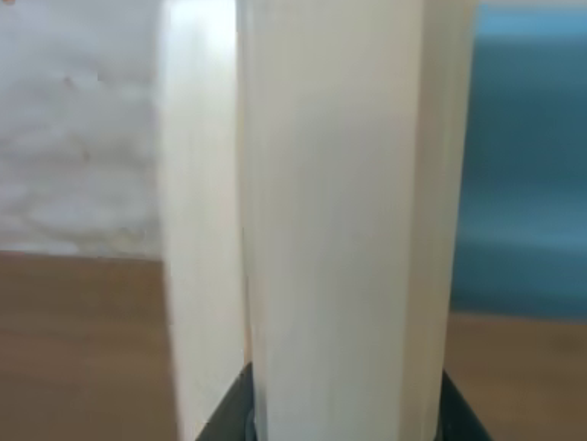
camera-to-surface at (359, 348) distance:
6 centimetres.
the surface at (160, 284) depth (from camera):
49 centimetres.
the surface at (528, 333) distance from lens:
38 centimetres.
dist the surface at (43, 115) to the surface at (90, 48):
8 centimetres.
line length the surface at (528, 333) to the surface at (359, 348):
38 centimetres.
